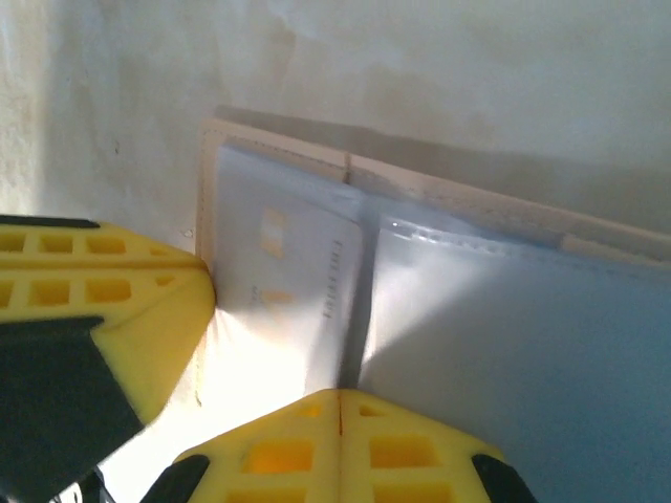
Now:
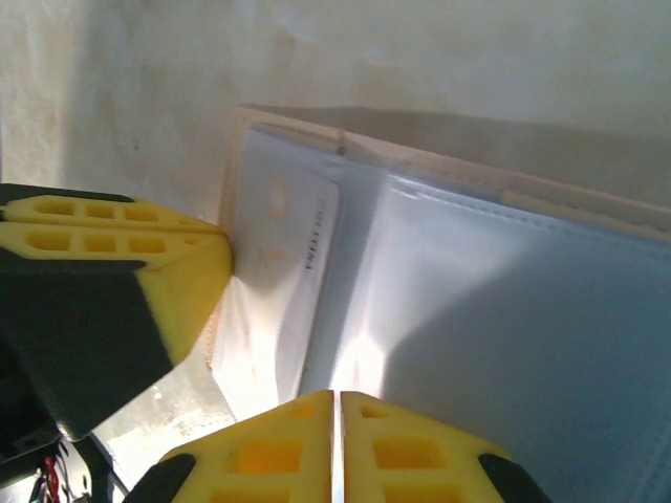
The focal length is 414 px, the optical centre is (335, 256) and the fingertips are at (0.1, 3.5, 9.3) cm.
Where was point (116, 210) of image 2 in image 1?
[76, 240]
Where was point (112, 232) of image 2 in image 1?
[67, 274]
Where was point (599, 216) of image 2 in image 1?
out of view
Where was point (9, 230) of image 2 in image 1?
out of view
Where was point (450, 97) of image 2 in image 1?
[492, 117]
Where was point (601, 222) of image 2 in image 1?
out of view
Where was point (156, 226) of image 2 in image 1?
[123, 261]
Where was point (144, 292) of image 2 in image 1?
[102, 354]
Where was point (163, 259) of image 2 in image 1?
[126, 310]
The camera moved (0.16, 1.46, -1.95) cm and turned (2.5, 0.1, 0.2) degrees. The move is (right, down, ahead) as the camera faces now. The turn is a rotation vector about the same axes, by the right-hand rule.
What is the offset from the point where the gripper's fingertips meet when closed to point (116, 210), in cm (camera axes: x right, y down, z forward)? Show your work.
In image 1: (76, 240)
Lens distortion: small
Corrected for the turn = (76, 240) rotated by (-2.5, -0.1, -0.2) degrees = (75, 259)
Parallax in y = 259 - 210 = 49 px
Pixels from centre = 259 - 256 = 3 px
Depth = (focal length · move down - pixels from centre · move ahead) / parallax = (414 · 1.46 - 3 · (-1.95)) / 49 = (604.44 - (-5.85)) / 49 = 610.29 / 49 = 12.5 cm
Right of the camera = (x - centre x) · depth / focal length = (116 - 335) · 12.5 / 414 = -6.6 cm
Down from the camera = (y - centre y) · depth / focal length = (210 - 256) · 12.5 / 414 = -1.4 cm
From the fingertips = (right, down, depth) - fingertips = (-6.6, -1.4, 12.5) - (0.1, 3.5, 9.3) = (-6.7, -4.9, 3.2) cm
Between the fingers? no
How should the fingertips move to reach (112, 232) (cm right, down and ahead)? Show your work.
In image 1: (67, 274)
Lens distortion: small
Corrected for the turn = (67, 274) rotated by (-2.5, -0.1, -0.2) degrees = (65, 293)
Parallax in y = 293 - 232 = 61 px
Pixels from centre = 293 - 256 = 37 px
Depth = (focal length · move down - pixels from centre · move ahead) / parallax = (414 · 1.46 - 37 · (-1.95)) / 61 = (604.44 - (-72.15)) / 61 = 676.59 / 61 = 11.1 cm
Right of the camera = (x - centre x) · depth / focal length = (112 - 335) · 11.1 / 414 = -6.0 cm
Down from the camera = (y - centre y) · depth / focal length = (232 - 256) · 11.1 / 414 = -0.6 cm
From the fingertips = (right, down, depth) - fingertips = (-6.0, -0.6, 11.1) - (0.1, 3.5, 9.3) = (-6.1, -4.1, 1.8) cm
Between the fingers? no
